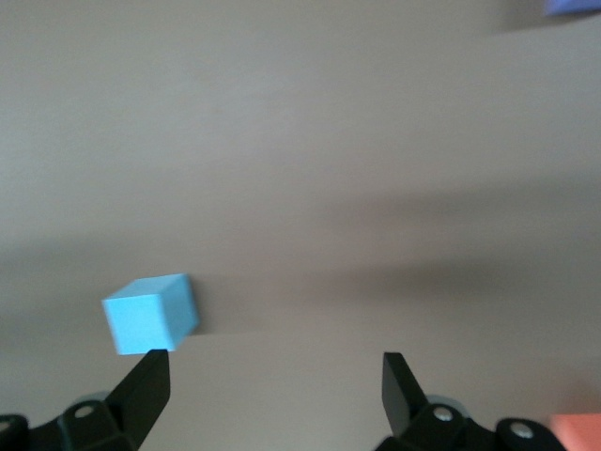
Suppose the robot wants the block at (577,431) dead centre in its view. Should it rotate the camera right or left?
a: right
b: left
a
A lid slides in horizontally and hides the block at (577,431) only after hiding the small light sky-blue matte cube at (151,314). From which side of the image does it enter: right or left?
a: right
b: left
b
With sorted(objs, key=lambda o: -o.x), would the small light sky-blue matte cube at (151,314) appear after or before a detection at the image's centre column?
a: before
b: after
b
